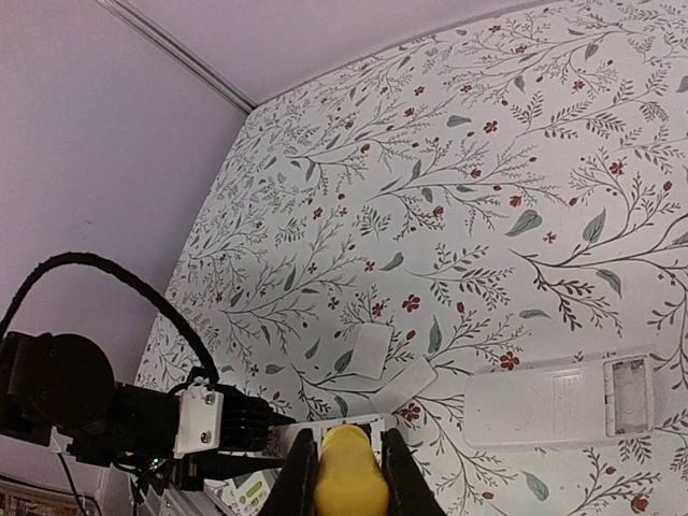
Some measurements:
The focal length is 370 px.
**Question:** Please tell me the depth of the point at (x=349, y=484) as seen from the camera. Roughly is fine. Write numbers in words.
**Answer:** Seven centimetres.

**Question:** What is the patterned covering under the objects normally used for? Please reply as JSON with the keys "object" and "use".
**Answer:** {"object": "patterned surface covering", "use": "protecting and decorating a surface such as a tabletop"}

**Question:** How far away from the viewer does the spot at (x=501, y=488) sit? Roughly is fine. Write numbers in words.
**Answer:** Twenty centimetres.

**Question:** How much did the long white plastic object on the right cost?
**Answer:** I can't tell its price from the photo.

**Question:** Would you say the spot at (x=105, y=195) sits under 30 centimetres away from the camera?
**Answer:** No.

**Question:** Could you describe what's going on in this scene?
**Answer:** A black robot arm with a white part and a curved black cable reaches in from the left over a white surface printed with leafy branches and red flowers. Two small pale rectangular pieces lie near the middle, with a long white plastic object to the right. At the bottom, something rounded and yellow sits between dark gripper fingers, close to another white object.

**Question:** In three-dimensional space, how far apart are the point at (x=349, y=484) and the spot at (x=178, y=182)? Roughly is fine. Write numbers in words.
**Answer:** Eighty-one centimetres.

